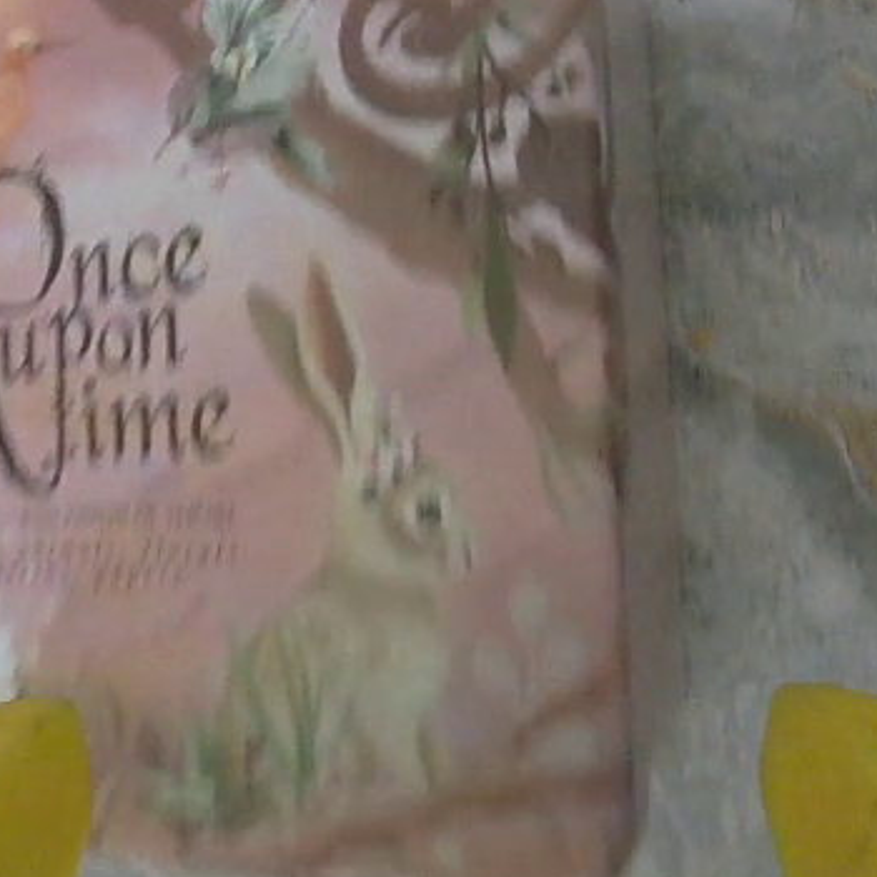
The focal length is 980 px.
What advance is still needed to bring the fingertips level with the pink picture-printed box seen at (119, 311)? Roughly 0.089 m.
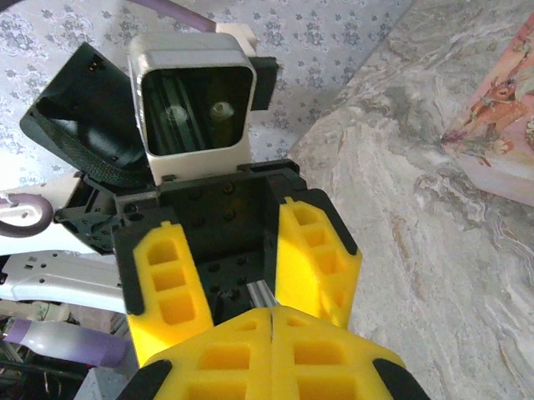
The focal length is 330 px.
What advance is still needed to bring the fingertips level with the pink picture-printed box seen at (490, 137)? Roughly 0.216 m.
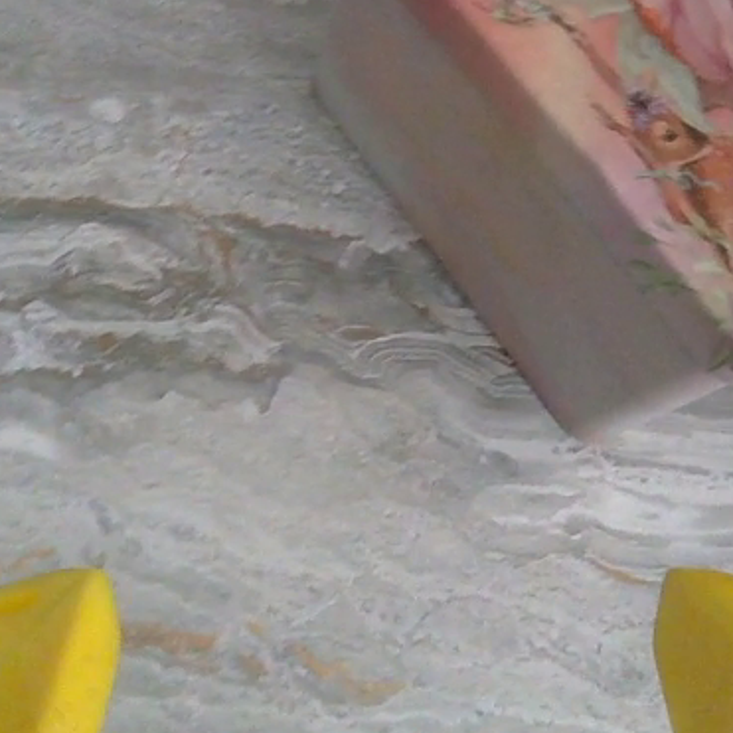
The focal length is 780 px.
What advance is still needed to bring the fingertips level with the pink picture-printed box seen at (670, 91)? Roughly 0.160 m.
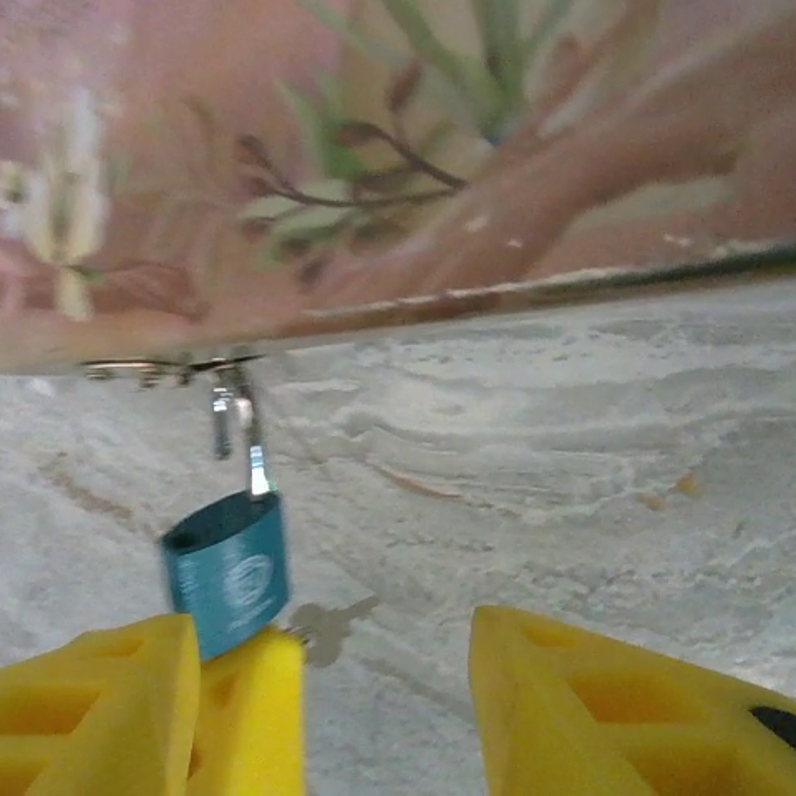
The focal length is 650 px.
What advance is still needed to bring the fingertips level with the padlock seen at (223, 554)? Roughly 0.020 m.
